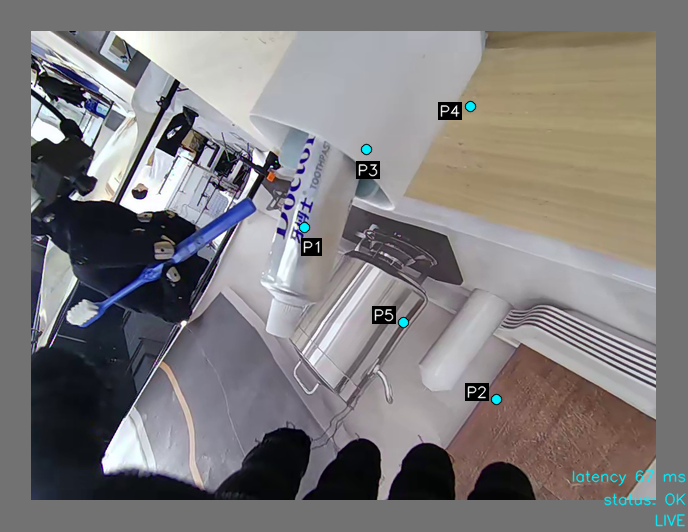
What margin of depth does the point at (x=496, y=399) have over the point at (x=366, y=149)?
30.1cm
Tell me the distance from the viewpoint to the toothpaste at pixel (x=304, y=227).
17.3cm
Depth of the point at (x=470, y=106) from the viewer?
29.5cm
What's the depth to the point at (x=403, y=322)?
62.9cm
